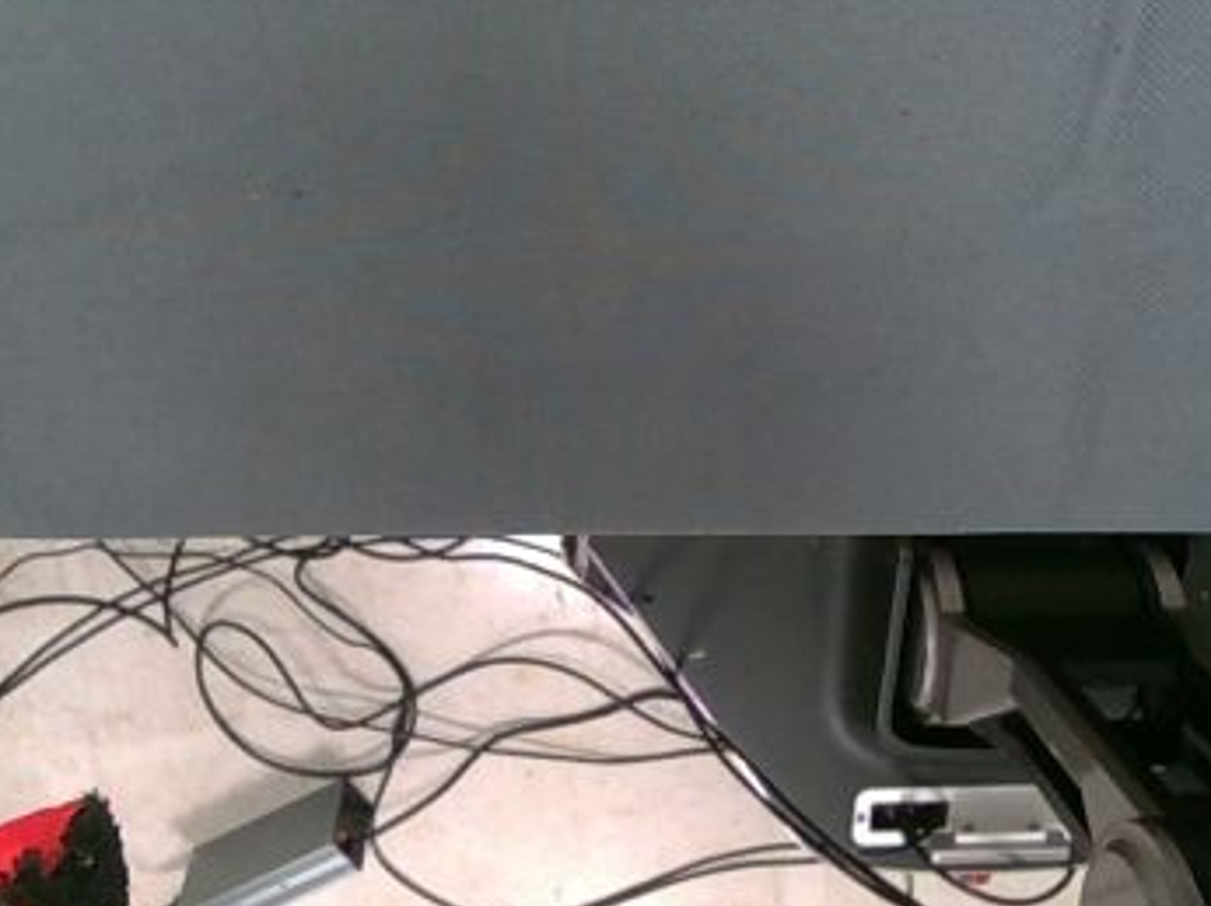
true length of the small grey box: 0.24 metres.
